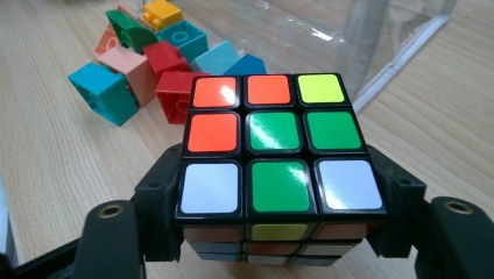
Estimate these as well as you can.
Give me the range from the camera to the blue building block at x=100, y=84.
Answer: Around 15.9 centimetres
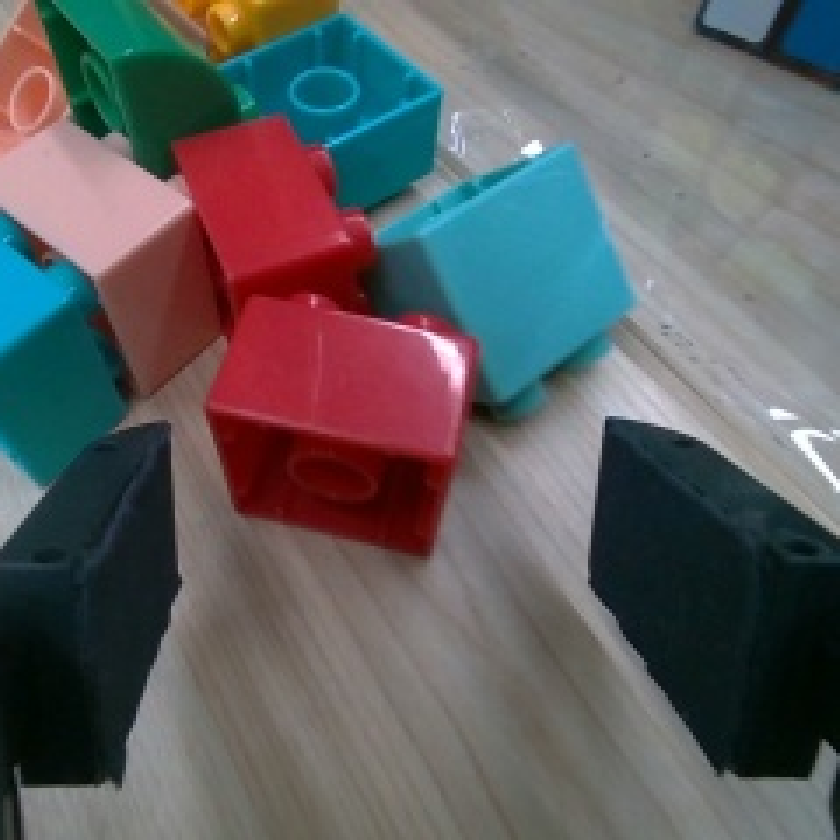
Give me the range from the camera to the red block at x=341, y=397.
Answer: Around 9.4 centimetres
